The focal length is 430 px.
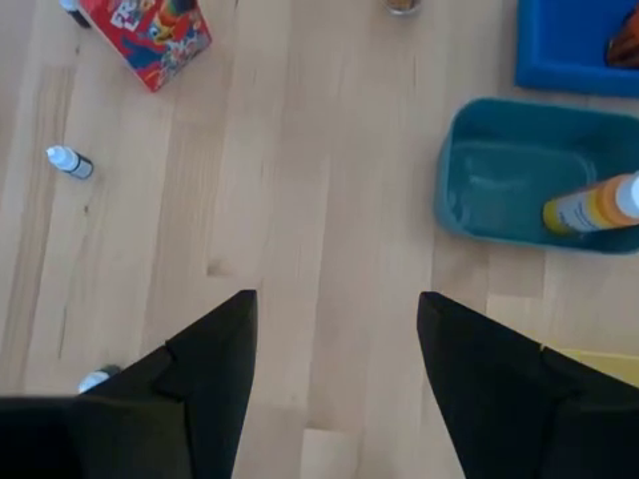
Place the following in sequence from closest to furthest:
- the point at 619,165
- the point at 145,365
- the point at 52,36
the point at 145,365 → the point at 619,165 → the point at 52,36

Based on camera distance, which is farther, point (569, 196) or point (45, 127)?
point (45, 127)

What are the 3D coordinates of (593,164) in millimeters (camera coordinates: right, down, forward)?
(231, -64, 374)

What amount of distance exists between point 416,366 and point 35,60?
0.429 metres

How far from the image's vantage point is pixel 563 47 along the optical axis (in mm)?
390

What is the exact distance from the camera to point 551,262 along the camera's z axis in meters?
0.372

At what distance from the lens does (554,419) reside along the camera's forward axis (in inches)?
2.35

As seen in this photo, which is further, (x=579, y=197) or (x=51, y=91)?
(x=51, y=91)

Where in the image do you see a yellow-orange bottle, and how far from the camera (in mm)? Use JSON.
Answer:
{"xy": [610, 206], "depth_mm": 296}

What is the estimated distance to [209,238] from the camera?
1.196 ft

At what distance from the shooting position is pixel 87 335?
1.158 ft

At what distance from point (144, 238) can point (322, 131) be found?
179 mm

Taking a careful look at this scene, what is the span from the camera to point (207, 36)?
36.9cm

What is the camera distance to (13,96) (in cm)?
37.3

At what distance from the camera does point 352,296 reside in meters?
0.364

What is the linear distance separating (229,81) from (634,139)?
0.327m

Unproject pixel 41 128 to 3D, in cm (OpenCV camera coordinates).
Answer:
(-24.6, -9.8, 37.0)

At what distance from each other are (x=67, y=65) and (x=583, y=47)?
462 millimetres
